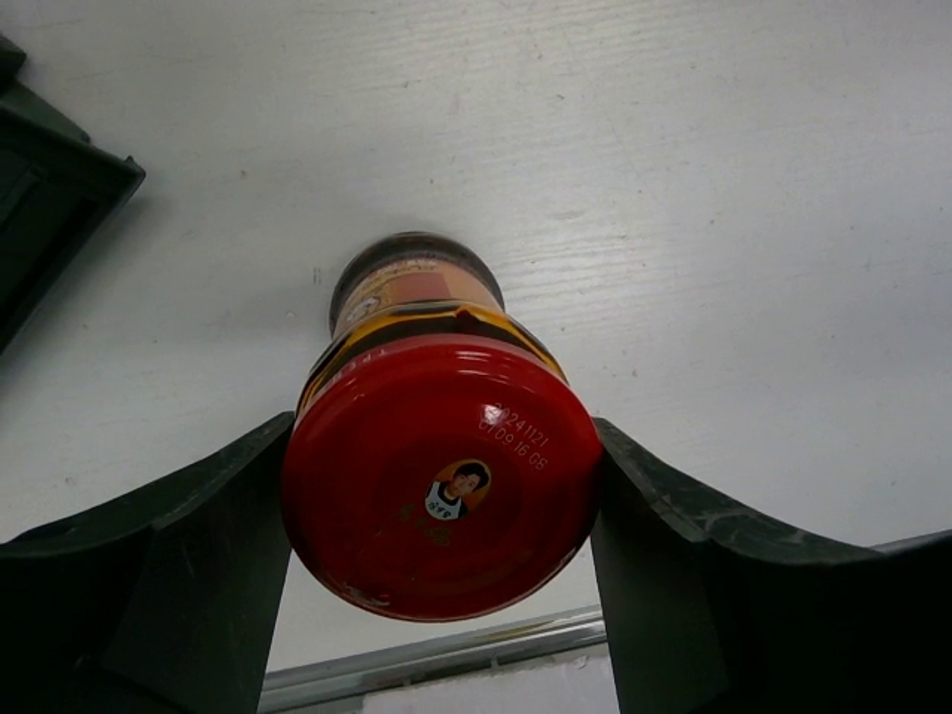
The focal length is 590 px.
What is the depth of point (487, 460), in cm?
11.5
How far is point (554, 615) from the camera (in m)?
0.32
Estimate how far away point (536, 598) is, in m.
0.31
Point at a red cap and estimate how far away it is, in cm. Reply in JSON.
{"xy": [438, 479], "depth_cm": 11.5}
